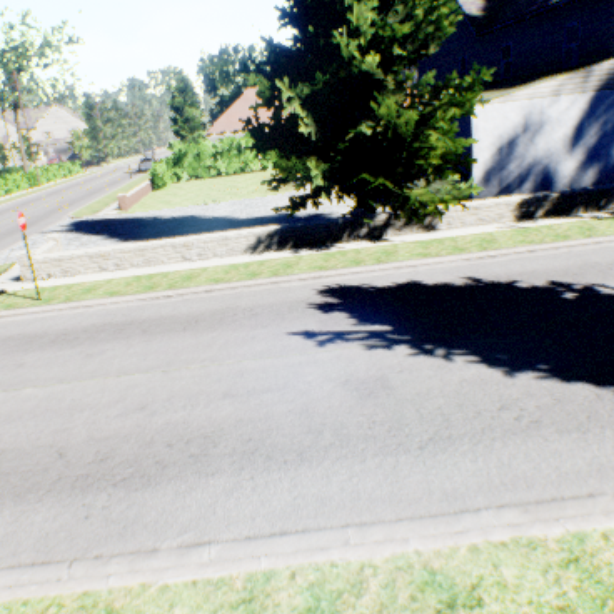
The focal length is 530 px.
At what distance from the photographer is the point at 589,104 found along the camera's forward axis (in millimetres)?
19509

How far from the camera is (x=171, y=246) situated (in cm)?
1549

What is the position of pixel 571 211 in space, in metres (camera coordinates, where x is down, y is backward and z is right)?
(-2.93, -16.89, 7.83)

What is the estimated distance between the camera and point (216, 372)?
8666 mm

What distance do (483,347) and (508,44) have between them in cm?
2223

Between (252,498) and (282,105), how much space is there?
38.8ft

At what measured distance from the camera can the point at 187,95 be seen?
182 feet

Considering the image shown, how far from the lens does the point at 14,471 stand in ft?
21.2

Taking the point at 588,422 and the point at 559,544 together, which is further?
the point at 588,422

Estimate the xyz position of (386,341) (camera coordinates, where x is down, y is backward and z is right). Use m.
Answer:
(0.56, -9.36, 1.30)

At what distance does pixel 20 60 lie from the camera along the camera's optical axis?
219 feet

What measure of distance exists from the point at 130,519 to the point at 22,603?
127 centimetres

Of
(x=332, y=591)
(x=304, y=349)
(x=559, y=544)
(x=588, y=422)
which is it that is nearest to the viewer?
(x=332, y=591)

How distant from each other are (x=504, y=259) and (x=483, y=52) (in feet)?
63.7

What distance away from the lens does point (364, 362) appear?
28.3ft

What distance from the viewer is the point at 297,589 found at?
452cm

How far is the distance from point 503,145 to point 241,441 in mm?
16666

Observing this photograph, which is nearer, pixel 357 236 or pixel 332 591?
pixel 332 591

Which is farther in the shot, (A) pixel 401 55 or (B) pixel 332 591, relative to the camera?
(A) pixel 401 55

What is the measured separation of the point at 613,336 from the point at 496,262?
15.1 ft

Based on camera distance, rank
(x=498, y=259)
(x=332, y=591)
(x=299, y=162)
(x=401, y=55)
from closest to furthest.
(x=332, y=591)
(x=498, y=259)
(x=401, y=55)
(x=299, y=162)

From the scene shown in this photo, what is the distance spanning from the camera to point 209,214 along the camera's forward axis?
24836 millimetres

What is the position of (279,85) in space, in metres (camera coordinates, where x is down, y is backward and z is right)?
(-5.64, -13.32, -0.74)
